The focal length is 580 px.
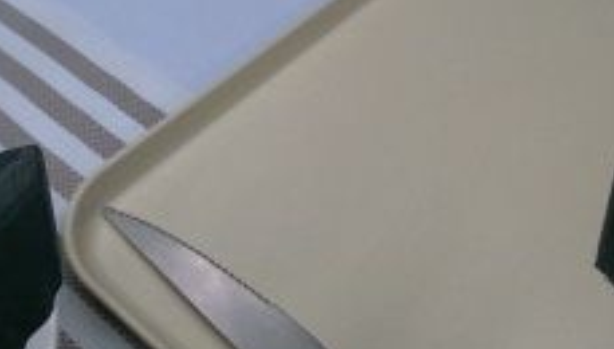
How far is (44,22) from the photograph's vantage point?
28.1 centimetres

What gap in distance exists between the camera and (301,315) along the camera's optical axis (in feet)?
0.658

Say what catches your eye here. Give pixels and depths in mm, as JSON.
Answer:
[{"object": "knife", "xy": [256, 328], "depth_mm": 195}]

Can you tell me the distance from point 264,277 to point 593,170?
15.5cm

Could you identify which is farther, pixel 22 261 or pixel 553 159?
pixel 553 159

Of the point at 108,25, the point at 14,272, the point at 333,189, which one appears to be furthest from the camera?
the point at 108,25

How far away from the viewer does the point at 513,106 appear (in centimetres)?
27.9

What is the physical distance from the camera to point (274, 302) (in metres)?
0.203

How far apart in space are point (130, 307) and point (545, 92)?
21.6 cm

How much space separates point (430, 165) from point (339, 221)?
51 millimetres

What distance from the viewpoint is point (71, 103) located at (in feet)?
0.822

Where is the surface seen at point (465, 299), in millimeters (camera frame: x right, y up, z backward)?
(57, -45, -213)

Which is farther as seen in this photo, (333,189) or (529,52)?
(529,52)

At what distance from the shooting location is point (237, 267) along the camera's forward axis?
0.687 feet

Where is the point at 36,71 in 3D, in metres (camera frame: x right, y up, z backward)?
(-0.123, 0.047, -0.260)

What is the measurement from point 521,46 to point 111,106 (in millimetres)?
207

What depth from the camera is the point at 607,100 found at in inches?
11.37

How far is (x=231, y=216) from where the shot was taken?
22.3 cm
